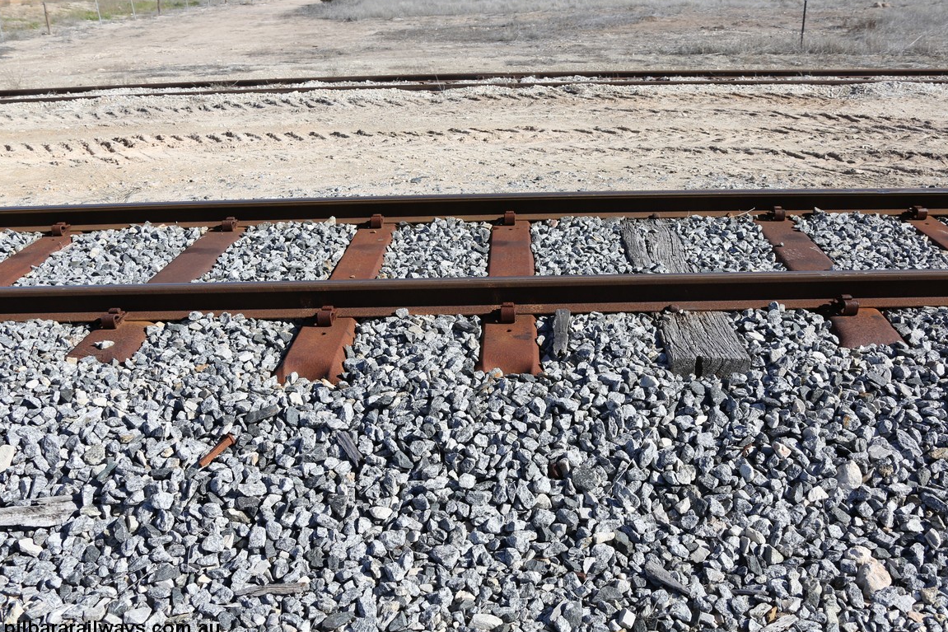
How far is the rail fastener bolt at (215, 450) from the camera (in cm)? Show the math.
Endpoints: (198, 465), (234, 436)
Physical size ≈ 21.0 cm
Size in pixels = sqrt((234 - 198)^2 + (465 - 436)^2) = 46 px
Focal length ≈ 840 px
Depth = focal length * physical size / size in pixels = 840 * 21.0 / 46 = 383.5 cm
